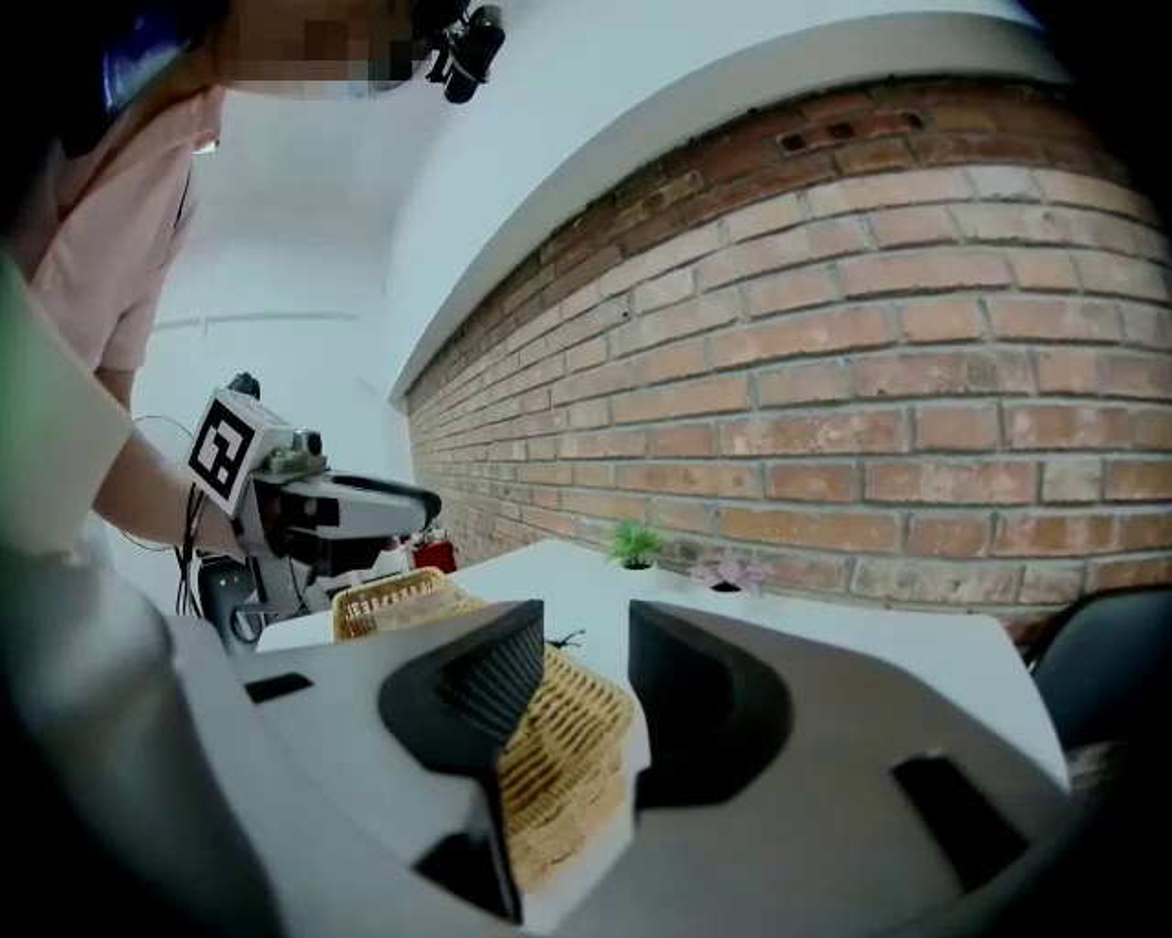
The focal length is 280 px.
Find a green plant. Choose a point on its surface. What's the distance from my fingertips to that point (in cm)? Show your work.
Where the fingertips would meet: pixel (569, 596), depth: about 10.7 cm
Green plant: pixel (632, 543), depth: about 38.0 cm
Ahead = object depth - fingertip depth = 38.0 - 10.7 = 27.3 cm
Right of the fingertips: about 7.3 cm
Down from the fingertips: about 5.6 cm
Total distance = sqrt(ahead^2 + right^2 + down^2) = sqrt(27.3^2 + 7.3^2 + 5.6^2) = 28.8 cm
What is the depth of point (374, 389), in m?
1.66
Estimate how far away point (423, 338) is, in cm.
88.5
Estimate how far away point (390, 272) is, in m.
1.45
